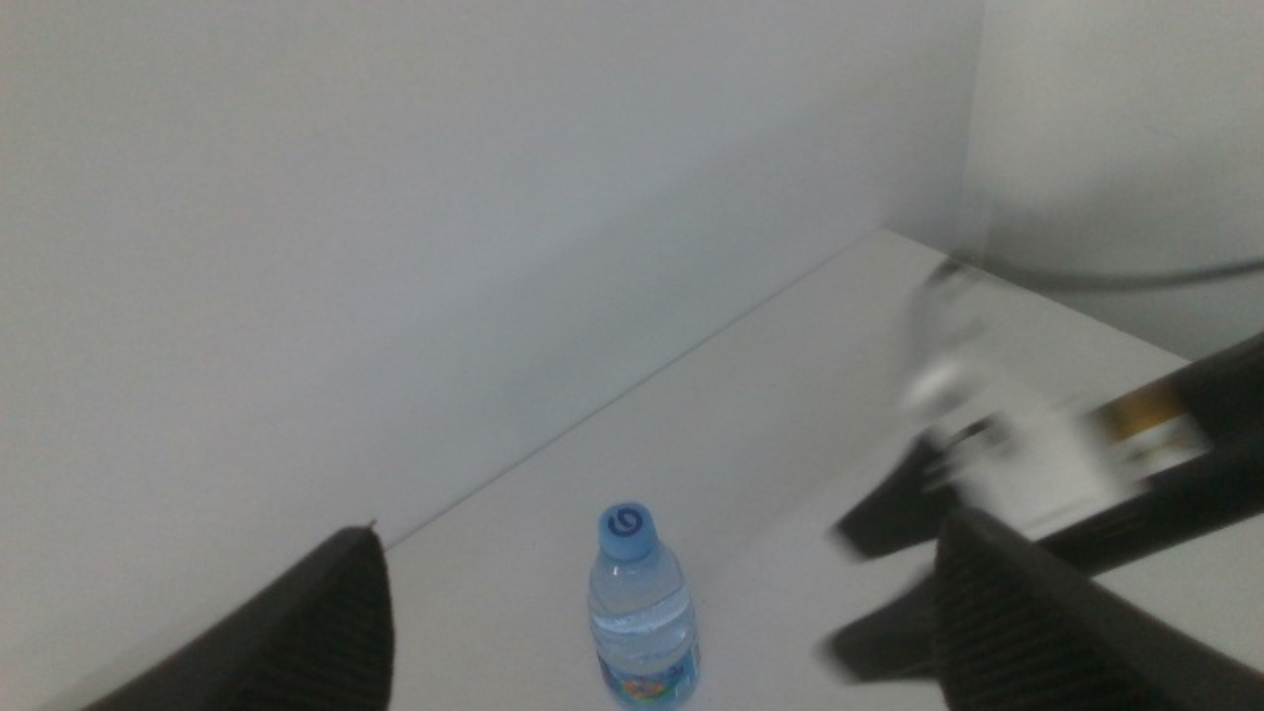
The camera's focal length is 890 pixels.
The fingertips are 18.1 in off the work surface.
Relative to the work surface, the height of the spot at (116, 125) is 15.3 in.
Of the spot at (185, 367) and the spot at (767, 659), the spot at (185, 367) is higher.
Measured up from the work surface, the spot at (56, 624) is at 4.6 in.
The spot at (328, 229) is 11.2 in above the work surface.
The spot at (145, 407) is 9.1 in above the work surface.
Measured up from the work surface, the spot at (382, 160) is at 12.3 in.
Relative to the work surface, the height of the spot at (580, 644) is 0.0 in.
